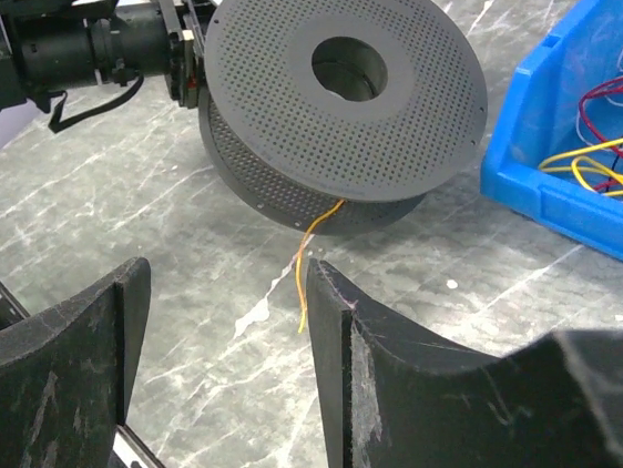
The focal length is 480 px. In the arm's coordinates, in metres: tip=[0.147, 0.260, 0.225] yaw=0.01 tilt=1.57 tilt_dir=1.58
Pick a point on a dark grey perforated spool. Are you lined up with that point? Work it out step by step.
Dark grey perforated spool: pixel (324, 28)
Spot straight below the gripper: (357, 447)
Offset right in the picture ≈ 0.039 m (measured in the arm's xy plane; from this camera angle, the point appears left of the landing spot)
Offset up in the picture ≈ 0.230 m
Picture right, in the arm's axes = (cos(yaw), sin(yaw)) = (cos(0.01), sin(0.01)) = (1.000, 0.010)
Picture up, in the arm's axes = (-sin(yaw), cos(yaw)) = (-0.010, 1.000)
Move = offset right × picture right + offset up × picture up = 0.039 × (1.000, 0.010) + 0.230 × (-0.010, 1.000) = (0.037, 0.230) m
New position = tip + move = (0.147, 0.260) + (0.037, 0.230) = (0.184, 0.490) m
Distance to move = √(0.037² + 0.230²) = 0.233 m
Lined up (within 0.02 m)? 0.233 ≥ 0.02, so no
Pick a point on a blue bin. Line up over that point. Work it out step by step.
Blue bin: pixel (568, 64)
Spot straight below the gripper: (357, 447)
Offset right in the picture ≈ 0.187 m
Offset up in the picture ≈ 0.196 m
Picture right, in the arm's axes = (cos(yaw), sin(yaw)) = (cos(0.01), sin(0.01)) = (1.000, 0.010)
Picture up, in the arm's axes = (-sin(yaw), cos(yaw)) = (-0.010, 1.000)
Move = offset right × picture right + offset up × picture up = 0.187 × (1.000, 0.010) + 0.196 × (-0.010, 1.000) = (0.185, 0.198) m
New position = tip + move = (0.147, 0.260) + (0.185, 0.198) = (0.332, 0.458) m
Distance to move = √(0.185² + 0.198²) = 0.271 m
Lined up already (within 0.02 m)? 0.271 ≥ 0.02, so no
